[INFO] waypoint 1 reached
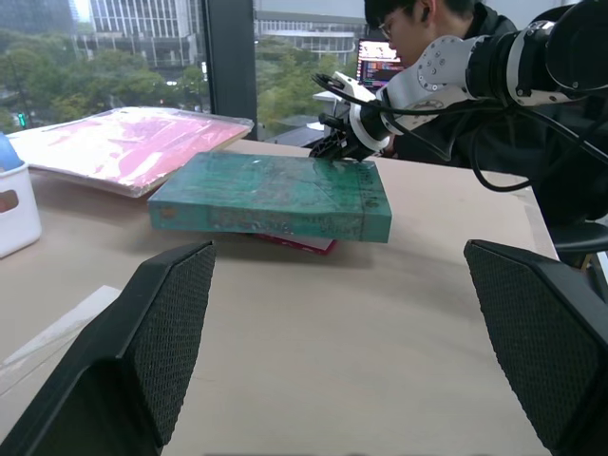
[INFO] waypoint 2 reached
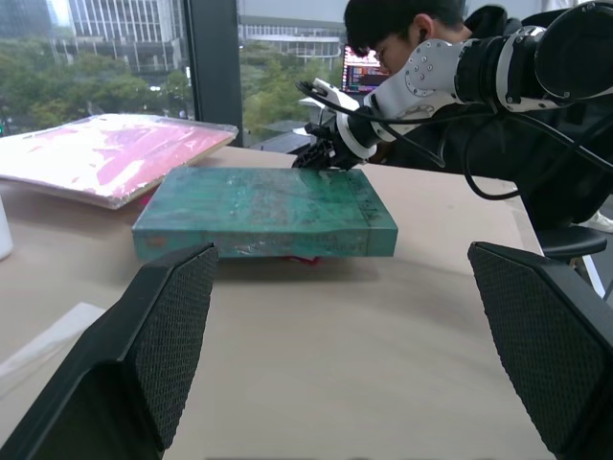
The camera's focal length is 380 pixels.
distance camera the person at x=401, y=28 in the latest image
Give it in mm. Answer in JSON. {"value_mm": 673}
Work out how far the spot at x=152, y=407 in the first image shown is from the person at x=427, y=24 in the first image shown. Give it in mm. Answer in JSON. {"value_mm": 853}
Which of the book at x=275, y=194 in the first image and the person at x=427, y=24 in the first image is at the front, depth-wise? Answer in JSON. {"value": "book"}
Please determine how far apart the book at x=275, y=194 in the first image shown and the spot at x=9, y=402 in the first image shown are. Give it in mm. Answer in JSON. {"value_mm": 270}
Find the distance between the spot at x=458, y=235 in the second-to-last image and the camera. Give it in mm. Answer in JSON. {"value_mm": 445}
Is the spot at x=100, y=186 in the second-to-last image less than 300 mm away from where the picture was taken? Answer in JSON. {"value": false}
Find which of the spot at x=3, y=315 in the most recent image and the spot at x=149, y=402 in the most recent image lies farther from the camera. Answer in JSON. {"value": "spot at x=3, y=315 in the most recent image"}
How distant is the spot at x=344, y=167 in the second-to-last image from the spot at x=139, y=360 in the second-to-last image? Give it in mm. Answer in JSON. {"value_mm": 434}
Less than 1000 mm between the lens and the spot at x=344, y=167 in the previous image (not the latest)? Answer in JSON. {"value": true}
